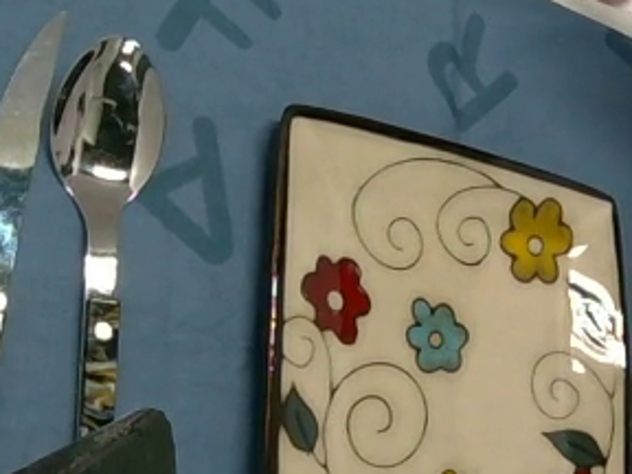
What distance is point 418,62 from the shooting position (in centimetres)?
44.5

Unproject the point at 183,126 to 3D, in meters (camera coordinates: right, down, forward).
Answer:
(-0.053, -0.045, 0.373)

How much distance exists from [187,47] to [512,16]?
19.8cm

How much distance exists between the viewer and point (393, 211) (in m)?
0.406

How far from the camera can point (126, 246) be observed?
0.350m

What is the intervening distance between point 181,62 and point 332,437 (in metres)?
0.169

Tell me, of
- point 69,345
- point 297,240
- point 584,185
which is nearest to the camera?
point 69,345

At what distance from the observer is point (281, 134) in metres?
0.377

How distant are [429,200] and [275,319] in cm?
10.6

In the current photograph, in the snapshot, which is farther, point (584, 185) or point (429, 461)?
point (584, 185)

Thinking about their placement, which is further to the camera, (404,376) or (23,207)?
(404,376)

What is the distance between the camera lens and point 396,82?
0.436m

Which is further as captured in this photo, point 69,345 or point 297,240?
point 297,240

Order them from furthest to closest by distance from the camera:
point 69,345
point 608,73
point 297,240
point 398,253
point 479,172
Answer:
point 608,73
point 479,172
point 398,253
point 297,240
point 69,345

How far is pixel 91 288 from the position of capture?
337mm

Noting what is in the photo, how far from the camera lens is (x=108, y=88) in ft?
1.124

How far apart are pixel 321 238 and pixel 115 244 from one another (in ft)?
0.283

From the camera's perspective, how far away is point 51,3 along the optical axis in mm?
359

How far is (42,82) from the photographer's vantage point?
1.147 ft

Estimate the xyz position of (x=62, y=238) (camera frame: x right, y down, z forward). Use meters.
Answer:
(-0.093, 0.001, 0.339)

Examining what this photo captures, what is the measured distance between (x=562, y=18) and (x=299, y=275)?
0.250 m

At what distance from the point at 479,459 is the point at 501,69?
0.213m

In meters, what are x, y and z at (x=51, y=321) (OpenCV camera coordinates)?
(-0.095, 0.032, 0.329)
